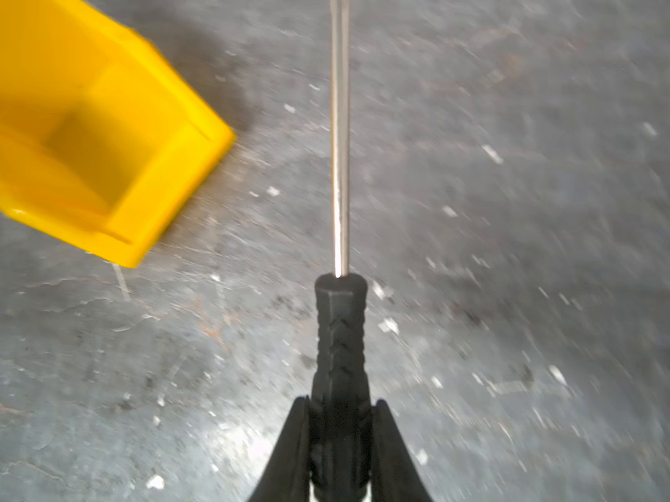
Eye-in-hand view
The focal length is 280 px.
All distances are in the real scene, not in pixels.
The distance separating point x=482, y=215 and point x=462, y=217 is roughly 1.4 cm.
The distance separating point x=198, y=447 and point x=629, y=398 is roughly 29.2 cm.
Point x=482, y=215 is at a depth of 20.1 cm.
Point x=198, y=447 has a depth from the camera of 21.1 cm.
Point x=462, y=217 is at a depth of 20.3 cm.
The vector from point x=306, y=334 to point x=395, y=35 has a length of 24.1 cm.
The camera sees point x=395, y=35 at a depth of 23.5 cm.
